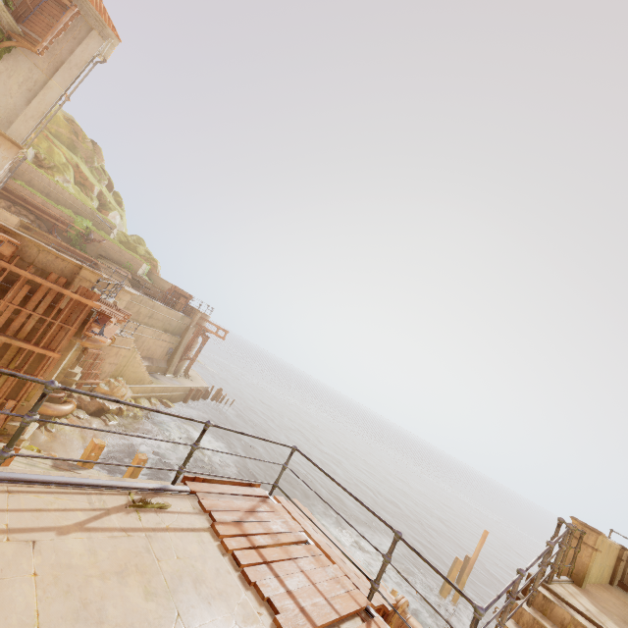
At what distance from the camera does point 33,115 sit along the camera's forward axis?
55.6ft

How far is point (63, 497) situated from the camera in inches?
127

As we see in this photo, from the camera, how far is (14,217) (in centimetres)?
1942

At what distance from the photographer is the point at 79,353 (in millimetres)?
15977

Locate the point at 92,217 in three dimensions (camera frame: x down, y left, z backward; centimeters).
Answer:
(-831, 1902, -2698)

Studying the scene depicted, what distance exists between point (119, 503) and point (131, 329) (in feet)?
77.4

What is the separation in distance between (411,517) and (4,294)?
45.5 metres

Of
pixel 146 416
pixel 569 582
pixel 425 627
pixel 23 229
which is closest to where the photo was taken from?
pixel 569 582

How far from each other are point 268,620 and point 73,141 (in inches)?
1730

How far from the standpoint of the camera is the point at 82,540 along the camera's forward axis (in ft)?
9.40

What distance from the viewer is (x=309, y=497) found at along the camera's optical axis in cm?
2783

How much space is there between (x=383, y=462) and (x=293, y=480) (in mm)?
48787

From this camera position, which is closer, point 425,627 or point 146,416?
point 425,627

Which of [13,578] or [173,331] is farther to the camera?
[173,331]

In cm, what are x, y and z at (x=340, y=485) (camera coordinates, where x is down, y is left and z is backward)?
(279, -42, -512)

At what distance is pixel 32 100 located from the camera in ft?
54.8

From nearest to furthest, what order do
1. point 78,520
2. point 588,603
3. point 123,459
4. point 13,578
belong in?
point 13,578
point 78,520
point 588,603
point 123,459

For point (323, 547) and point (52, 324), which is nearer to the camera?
point (323, 547)

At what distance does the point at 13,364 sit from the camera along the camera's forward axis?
30.4 ft

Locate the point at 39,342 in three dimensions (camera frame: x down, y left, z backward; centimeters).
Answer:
(88, 836, -957)

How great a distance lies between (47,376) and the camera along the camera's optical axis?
10000 millimetres

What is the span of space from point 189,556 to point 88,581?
1.06 meters

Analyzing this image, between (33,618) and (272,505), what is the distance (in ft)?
12.0
